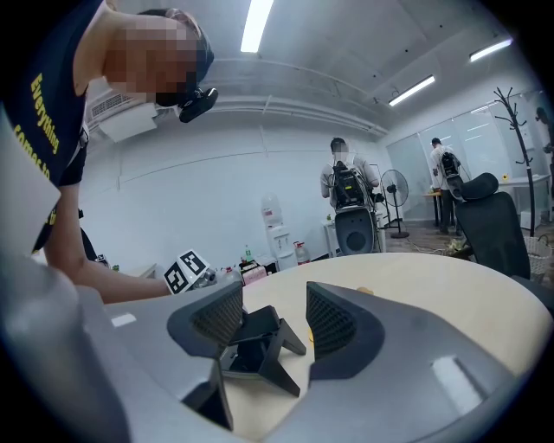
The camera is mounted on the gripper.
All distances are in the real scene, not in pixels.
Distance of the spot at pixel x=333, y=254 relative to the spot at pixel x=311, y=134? 8.0ft.
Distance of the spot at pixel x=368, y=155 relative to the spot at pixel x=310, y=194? 8.1ft.
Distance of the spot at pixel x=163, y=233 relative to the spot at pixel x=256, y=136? 7.1ft.
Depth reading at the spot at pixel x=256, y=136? 6.7ft.
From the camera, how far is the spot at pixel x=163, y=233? 5.1ft.
